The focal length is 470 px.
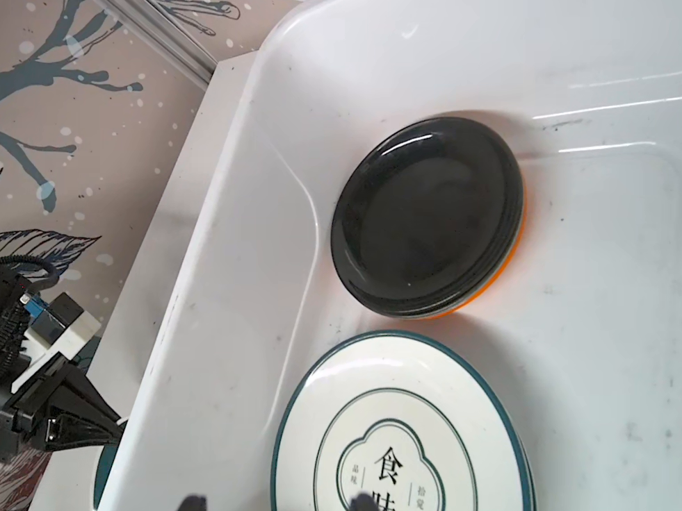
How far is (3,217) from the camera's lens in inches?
23.55

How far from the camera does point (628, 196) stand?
31.4 cm

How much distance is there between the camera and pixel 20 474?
0.655 m

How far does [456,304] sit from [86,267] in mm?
602

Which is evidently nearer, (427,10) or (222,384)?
(427,10)

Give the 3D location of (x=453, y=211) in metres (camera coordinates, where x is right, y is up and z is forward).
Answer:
(0.079, 0.030, 0.357)

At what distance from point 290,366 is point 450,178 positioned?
0.187 meters

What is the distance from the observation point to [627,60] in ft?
0.999

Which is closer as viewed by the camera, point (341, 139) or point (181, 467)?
point (181, 467)

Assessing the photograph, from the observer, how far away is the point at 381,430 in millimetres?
332

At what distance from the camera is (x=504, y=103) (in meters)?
0.367

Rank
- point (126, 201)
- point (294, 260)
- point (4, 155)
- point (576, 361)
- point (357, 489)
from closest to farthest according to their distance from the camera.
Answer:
point (576, 361) < point (357, 489) < point (294, 260) < point (4, 155) < point (126, 201)

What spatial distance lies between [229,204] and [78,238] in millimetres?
473

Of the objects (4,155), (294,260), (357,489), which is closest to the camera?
(357,489)

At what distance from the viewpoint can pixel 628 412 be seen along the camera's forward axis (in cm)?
27.4

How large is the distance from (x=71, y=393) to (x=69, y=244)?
13.02 inches

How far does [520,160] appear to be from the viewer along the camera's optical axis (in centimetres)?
36.3

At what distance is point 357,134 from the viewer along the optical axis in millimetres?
425

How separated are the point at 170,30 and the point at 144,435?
63.4 cm

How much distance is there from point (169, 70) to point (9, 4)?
0.788 feet

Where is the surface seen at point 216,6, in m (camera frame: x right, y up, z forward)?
(-0.179, 0.332, 0.642)

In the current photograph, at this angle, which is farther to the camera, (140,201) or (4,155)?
(140,201)

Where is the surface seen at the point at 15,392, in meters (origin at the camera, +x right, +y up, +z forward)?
(-0.291, -0.115, 0.383)
